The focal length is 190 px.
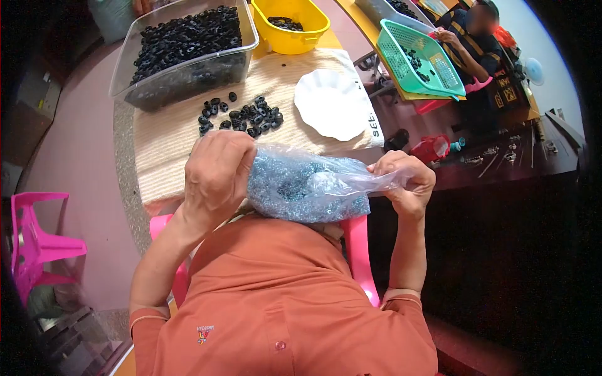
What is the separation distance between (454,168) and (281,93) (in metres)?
1.32

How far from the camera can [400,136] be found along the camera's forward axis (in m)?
1.02

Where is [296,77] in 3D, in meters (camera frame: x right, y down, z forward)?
(0.000, -0.279, 0.417)

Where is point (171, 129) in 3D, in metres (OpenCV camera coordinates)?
(-0.274, -0.135, 0.342)

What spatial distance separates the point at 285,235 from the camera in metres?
0.31

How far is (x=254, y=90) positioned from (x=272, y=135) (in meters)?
0.12

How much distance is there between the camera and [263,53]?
393 millimetres

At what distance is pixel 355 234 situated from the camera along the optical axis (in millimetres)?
432

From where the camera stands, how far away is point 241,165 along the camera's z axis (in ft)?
0.73

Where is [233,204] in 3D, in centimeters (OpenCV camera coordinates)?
(-7.7, 1.6, 22.8)

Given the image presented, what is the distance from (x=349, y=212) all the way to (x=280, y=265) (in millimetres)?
180

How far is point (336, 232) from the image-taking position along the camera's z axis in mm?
443

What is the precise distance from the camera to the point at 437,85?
1.809 ft

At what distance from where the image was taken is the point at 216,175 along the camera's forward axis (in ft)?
0.62

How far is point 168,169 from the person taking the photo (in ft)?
1.12
